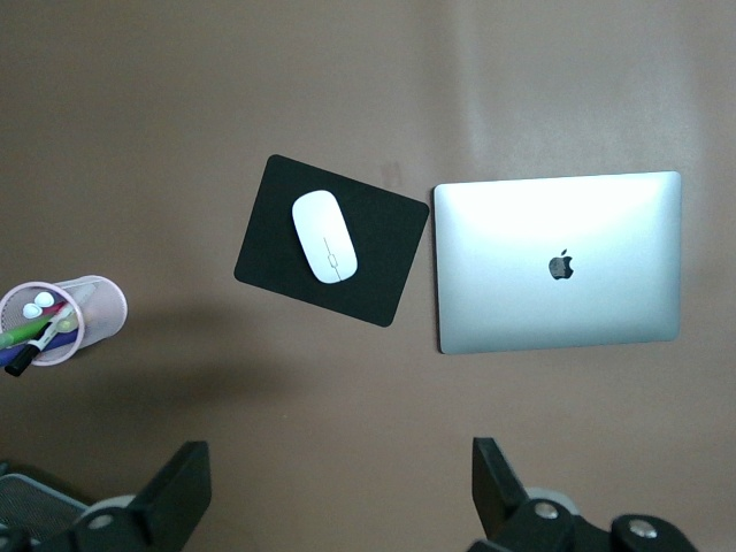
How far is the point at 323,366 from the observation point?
0.567m

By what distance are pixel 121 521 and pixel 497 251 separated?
1.632 ft

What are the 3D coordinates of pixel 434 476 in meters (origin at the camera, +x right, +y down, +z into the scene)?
(0.082, 0.258, 0.585)

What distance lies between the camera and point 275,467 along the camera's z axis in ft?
1.910

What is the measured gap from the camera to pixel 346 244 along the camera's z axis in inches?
20.88

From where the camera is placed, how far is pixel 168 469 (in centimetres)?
12.8

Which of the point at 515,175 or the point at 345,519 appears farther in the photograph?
the point at 345,519

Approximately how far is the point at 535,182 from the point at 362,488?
0.448 meters

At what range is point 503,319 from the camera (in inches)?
21.83

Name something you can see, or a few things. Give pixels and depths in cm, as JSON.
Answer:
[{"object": "silver laptop", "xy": [558, 262], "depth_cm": 54.7}]

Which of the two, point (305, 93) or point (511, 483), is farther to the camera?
point (305, 93)

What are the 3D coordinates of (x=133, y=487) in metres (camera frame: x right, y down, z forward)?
(-0.314, 0.273, 0.584)

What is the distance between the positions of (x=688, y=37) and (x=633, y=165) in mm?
157

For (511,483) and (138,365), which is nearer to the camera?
(511,483)

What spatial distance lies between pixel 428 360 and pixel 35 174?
535 millimetres

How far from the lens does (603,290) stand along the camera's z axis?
55.2 cm

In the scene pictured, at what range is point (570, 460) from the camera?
584 millimetres

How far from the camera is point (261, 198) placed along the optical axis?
542 mm
